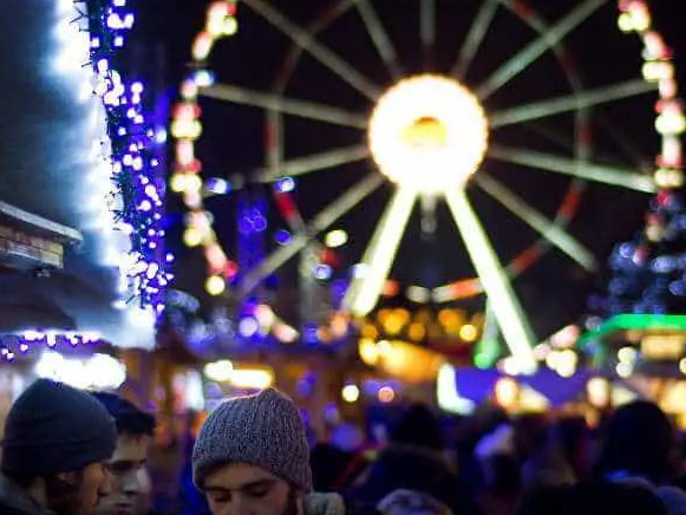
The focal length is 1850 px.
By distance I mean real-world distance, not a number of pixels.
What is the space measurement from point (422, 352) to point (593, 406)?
1951 centimetres

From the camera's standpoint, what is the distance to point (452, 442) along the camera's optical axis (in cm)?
1766

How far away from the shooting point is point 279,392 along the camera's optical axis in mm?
4573

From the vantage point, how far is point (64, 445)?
5165 mm

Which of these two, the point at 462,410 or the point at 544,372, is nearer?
the point at 544,372

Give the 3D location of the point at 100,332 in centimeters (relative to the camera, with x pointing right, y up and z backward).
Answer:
(-115, -36, -883)

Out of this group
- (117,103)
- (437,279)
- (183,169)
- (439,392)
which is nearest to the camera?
(117,103)

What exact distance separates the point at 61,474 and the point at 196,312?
42.4 metres

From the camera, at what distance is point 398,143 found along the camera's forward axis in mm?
27052

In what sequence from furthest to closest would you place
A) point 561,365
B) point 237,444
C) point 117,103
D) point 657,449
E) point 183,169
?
point 561,365 > point 183,169 > point 657,449 > point 117,103 > point 237,444

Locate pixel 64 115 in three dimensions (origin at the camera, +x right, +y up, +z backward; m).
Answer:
(-0.85, 0.43, -5.67)

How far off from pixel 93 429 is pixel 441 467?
137 inches

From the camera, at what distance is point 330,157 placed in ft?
94.9

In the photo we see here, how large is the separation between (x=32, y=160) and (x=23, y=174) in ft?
0.29

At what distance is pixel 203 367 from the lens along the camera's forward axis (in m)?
25.0

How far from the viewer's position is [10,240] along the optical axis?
5.91m

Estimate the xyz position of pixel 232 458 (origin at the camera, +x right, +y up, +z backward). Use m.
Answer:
(-0.25, -0.46, -4.24)

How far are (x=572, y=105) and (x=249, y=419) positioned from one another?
24687 millimetres

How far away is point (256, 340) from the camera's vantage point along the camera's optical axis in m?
30.9

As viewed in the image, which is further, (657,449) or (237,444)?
(657,449)

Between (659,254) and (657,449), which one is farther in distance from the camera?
(659,254)

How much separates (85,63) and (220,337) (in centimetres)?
2616

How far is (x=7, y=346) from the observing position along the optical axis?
8883 mm
